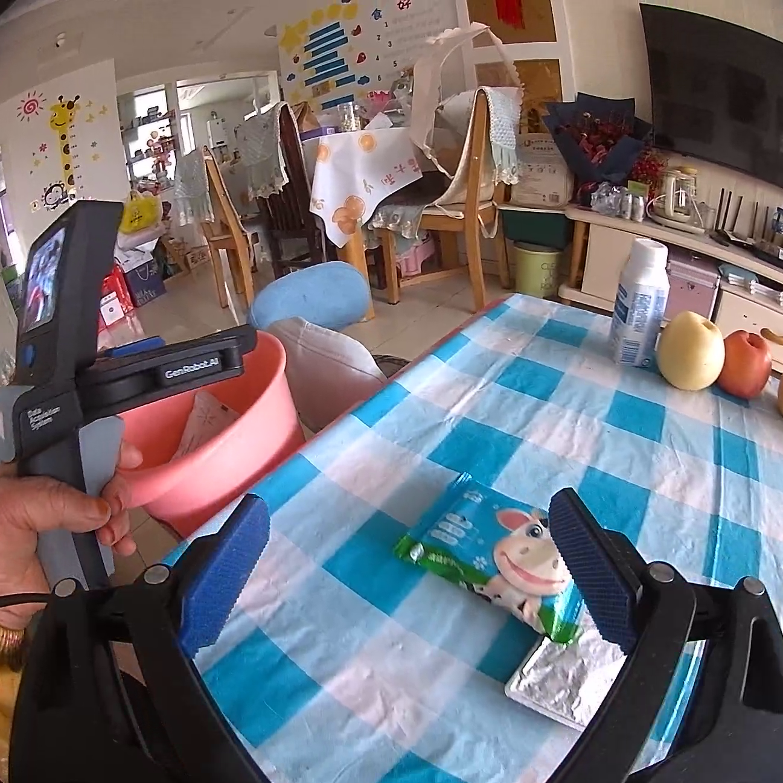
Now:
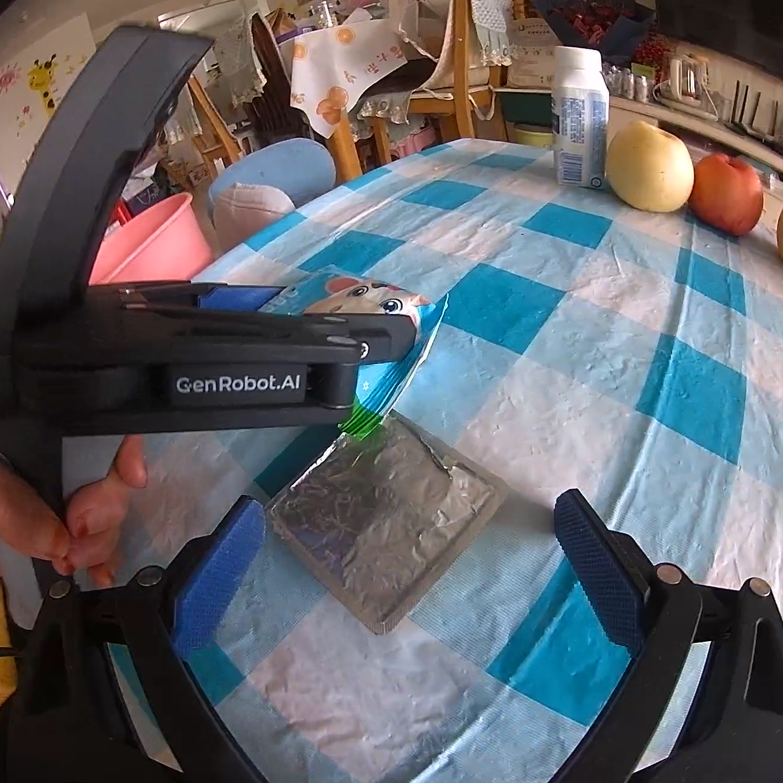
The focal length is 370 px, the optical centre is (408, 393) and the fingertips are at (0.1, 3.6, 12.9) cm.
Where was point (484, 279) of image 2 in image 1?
[596, 483]
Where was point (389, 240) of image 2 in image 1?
[507, 436]
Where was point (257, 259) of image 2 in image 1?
[374, 439]
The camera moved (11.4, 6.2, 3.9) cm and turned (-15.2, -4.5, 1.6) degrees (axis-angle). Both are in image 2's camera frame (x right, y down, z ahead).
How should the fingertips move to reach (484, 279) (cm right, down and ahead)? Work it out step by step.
Same point in image 1: (596, 483)
Lens distortion: too large to triangulate
Depth by eye ~ 19.7 cm
Right of the camera ~ 4.3 cm
Down from the camera ~ -6.4 cm
Offset = (right, down, depth) - fingertips = (4.3, -6.4, 19.7) - (0.1, 3.6, 12.9) = (4.2, -10.0, 6.8) cm
If I closed now, would that point be between the fingertips? no
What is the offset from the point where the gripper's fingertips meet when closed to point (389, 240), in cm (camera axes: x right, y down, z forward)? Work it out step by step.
Same point in image 1: (507, 436)
Lens distortion: small
With the camera's turn undone = (507, 436) rotated by (15.2, 4.5, -1.6) degrees = (539, 334)
Shift in x = 539 - 389 = 150 px
Pixels from centre = 539 - 408 = 131 px
Depth = (focal length * move right - pixels from centre * move ahead) / shift = (370 * 11.4 - 131 * 3.9) / 150 = (4218 - 510.9) / 150 = 3707.1 / 150 = 24.7 cm
Right of the camera ~ -1.4 cm
Down from the camera ~ -10.9 cm
Offset = (right, down, depth) - fingertips = (-1.4, -10.9, 24.7) - (0.1, 3.6, 12.9) = (-1.5, -14.5, 11.8) cm
If I closed now, would that point be between the fingertips? no
